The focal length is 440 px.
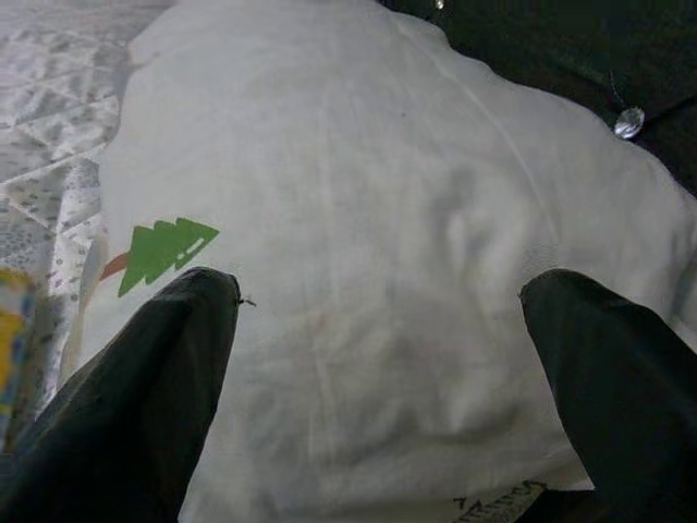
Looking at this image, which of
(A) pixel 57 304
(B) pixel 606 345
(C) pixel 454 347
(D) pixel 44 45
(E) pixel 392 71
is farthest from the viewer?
(D) pixel 44 45

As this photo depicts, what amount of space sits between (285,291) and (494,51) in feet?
0.980

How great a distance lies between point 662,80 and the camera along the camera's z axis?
24.6 cm

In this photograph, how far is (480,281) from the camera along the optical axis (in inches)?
7.22

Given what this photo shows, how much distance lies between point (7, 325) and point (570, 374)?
0.349m

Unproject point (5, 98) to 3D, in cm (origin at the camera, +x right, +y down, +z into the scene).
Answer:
(-42.9, -20.0, 54.7)

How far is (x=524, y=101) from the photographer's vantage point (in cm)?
25.2

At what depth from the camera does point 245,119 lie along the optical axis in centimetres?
23.3

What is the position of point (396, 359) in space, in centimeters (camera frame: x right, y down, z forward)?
(1.9, 4.0, 17.8)

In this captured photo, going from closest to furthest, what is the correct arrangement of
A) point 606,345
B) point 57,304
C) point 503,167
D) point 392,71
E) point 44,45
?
point 606,345, point 503,167, point 392,71, point 57,304, point 44,45

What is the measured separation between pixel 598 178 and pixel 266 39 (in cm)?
21.6

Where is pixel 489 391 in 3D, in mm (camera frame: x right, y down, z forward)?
(58, 55, 182)

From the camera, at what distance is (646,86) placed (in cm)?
25.4

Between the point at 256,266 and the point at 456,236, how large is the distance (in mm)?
86

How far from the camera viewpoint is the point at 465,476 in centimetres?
20.7

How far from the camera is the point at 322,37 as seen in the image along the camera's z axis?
0.281m

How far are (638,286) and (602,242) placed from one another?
0.079 ft

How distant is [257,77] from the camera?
0.837ft

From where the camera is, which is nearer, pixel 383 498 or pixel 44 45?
pixel 383 498

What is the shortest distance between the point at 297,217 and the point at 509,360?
0.107 meters

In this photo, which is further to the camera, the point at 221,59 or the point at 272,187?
the point at 221,59

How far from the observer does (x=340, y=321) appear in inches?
6.96

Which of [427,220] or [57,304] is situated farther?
[57,304]
